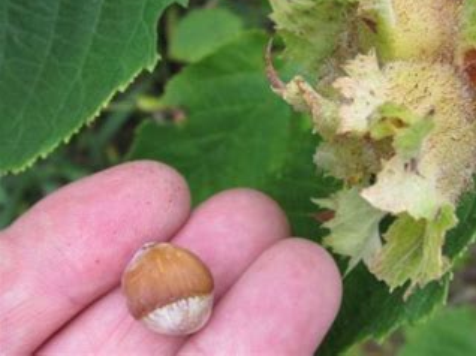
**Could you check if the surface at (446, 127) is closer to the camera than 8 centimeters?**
no

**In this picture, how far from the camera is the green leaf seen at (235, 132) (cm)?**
~26.2 centimeters

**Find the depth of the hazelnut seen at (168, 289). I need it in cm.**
~21.1 centimeters

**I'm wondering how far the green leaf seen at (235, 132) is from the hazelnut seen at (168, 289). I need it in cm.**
~5.6 centimeters

